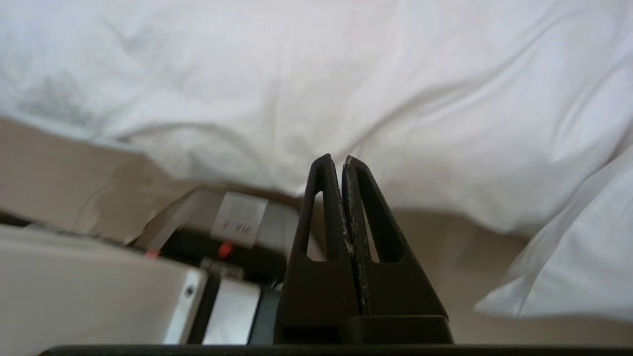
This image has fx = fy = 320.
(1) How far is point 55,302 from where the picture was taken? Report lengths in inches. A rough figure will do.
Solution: Around 10 in.
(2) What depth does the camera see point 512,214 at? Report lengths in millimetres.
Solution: It's roughly 374 mm from the lens.
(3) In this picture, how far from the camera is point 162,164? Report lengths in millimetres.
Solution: Around 525 mm.
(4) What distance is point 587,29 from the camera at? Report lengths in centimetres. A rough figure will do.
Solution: Somewhere near 29 cm.
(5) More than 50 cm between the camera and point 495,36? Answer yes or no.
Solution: no
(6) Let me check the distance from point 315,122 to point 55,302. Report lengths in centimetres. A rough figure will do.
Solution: Around 29 cm, point to point.
